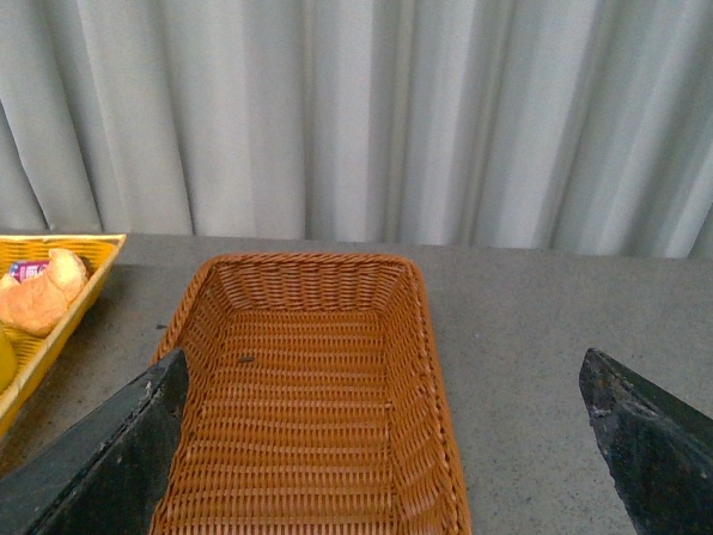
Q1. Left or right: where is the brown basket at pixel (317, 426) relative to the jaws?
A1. left

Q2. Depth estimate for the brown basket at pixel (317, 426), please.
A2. ~410 millimetres

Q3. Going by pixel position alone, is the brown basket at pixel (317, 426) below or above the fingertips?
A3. below

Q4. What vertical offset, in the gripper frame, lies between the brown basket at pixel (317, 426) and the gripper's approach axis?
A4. 265 millimetres down

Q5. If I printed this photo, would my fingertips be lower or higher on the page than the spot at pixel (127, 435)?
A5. higher

